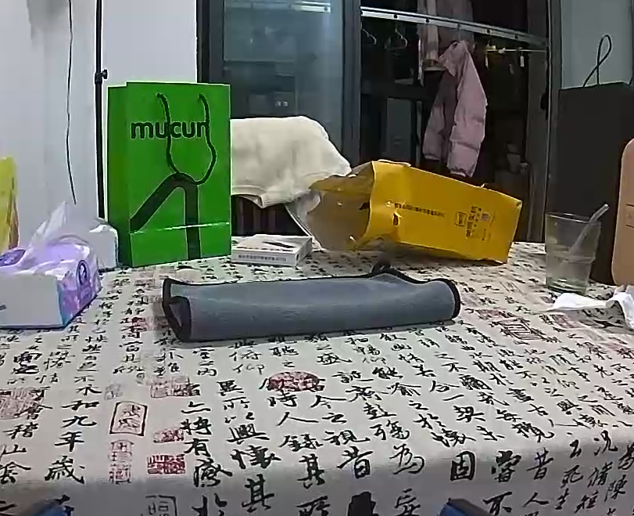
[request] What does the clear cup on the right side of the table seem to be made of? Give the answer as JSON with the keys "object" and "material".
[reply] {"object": "clear cup", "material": "glass or clear plastic"}
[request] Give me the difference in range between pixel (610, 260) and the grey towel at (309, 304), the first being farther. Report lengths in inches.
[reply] about 10.7 inches
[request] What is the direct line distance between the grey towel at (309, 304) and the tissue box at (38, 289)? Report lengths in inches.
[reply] about 10.5 inches
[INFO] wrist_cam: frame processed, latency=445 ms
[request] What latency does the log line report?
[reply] 445 ms
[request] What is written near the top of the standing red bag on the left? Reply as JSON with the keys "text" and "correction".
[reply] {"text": "mucun", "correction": "The standing bag is green, not red."}
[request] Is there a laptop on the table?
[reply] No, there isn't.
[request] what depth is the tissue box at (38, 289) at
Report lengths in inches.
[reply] about 20.7 inches
